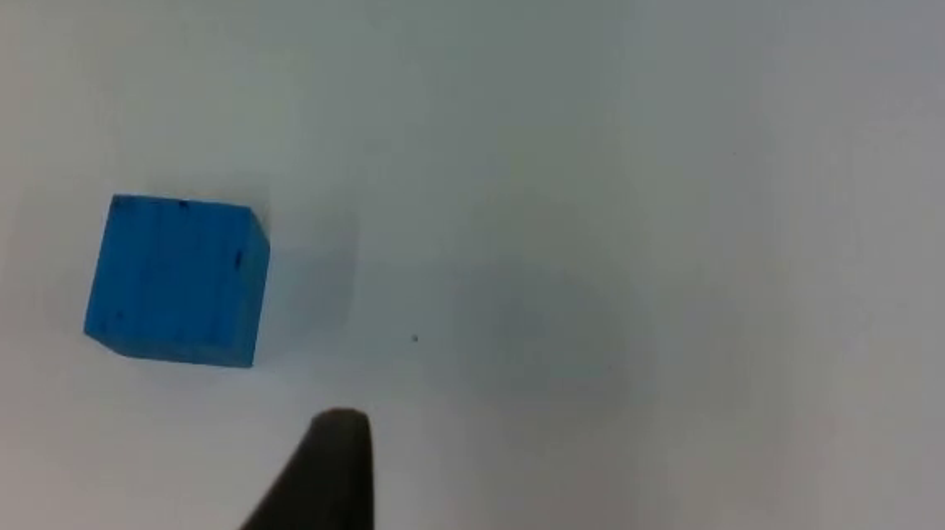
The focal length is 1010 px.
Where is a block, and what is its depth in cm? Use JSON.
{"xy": [178, 280], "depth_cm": 34.6}
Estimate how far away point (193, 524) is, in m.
0.369
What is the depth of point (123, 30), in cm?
43.9
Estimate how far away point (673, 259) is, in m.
0.396
